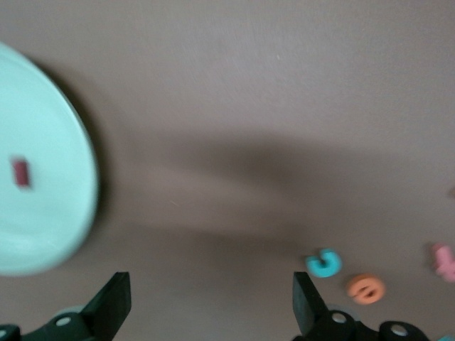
Vertical direction from the gripper's centerline to the small red bar at x=20, y=172 in wrist view: Up
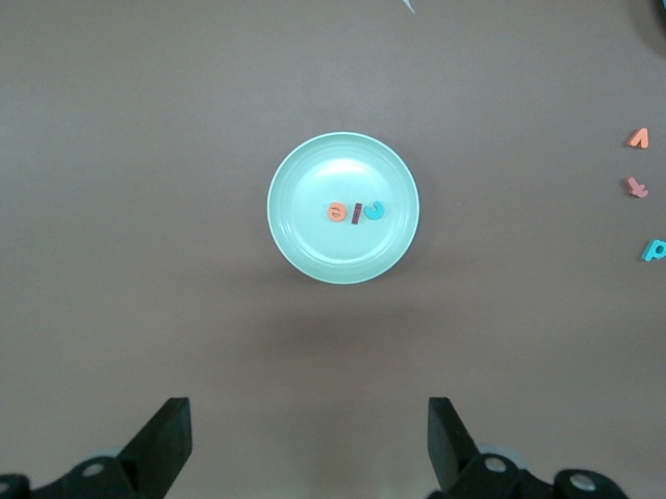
Vertical direction from the gripper's centerline to the green plate at x=343, y=261 in wrist view: Up
